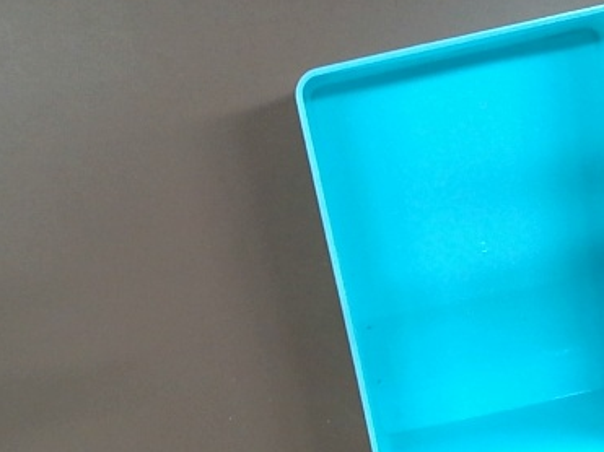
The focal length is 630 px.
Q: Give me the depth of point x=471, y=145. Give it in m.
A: The camera is 0.482m from point x=471, y=145.
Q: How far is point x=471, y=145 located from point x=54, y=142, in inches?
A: About 12.4in.
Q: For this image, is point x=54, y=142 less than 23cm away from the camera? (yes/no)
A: no
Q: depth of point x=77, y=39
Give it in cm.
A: Looks like 46.1cm.
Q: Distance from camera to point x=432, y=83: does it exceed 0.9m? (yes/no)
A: no
